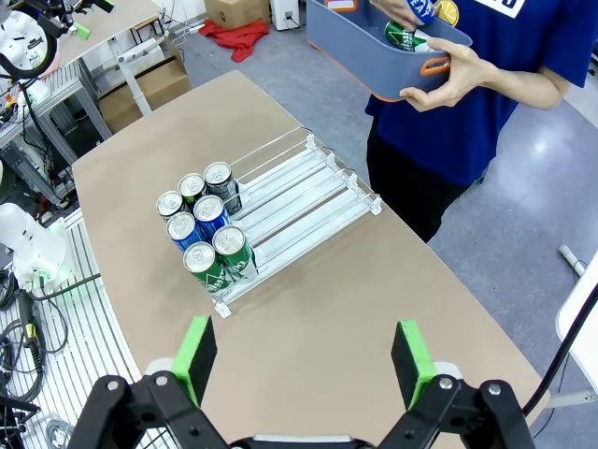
1. What's the camera depth reading for the dispenser at (x=299, y=187), in millimeters? Tell me briefly.
Maybe 715 mm.
2. Measure the cans at (x=201, y=229) to the spot at (x=68, y=155), straight line. Measure in millimeters. Tell me briefly.
Close to 1596 mm.
3. Checking: how far is the cans at (x=201, y=229) from my camera right now, in millimeters? Tell me briefly.
It's about 551 mm away.
4. I want to know how far the green can at (x=406, y=38) is from the camera. Measure in millimeters. Tell me briefly.
It's about 466 mm away.
5. Which is closer to where the photo was taken from, the spot at (x=281, y=319) or the spot at (x=311, y=424)? Tell me briefly.
The nearer one is the spot at (x=311, y=424).
6. distance from camera to the spot at (x=68, y=155), in millimeters? Tell me briefly.
Its depth is about 1571 mm.
